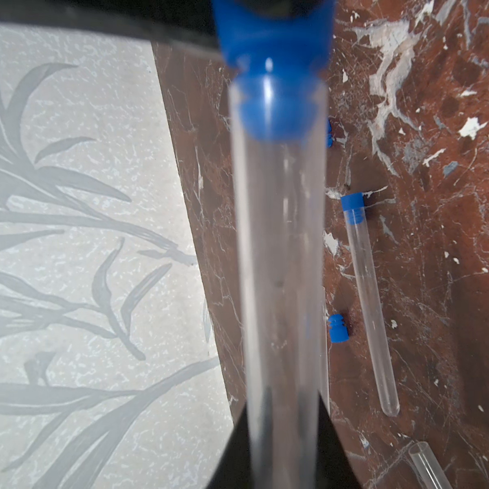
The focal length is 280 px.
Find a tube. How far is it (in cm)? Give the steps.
Location: (352, 202)
Opposite edges: (351, 194), (390, 416)
Size in the image = √((390 - 351)² + (416 - 194)²) = 225 px
Real size ≈ 16.1 cm
Distance = focal length × real size / size in the image = 280 × 16.1 / 225 = 20.0 cm
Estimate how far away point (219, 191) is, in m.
0.403
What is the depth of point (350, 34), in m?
0.189
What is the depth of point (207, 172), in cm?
42.5
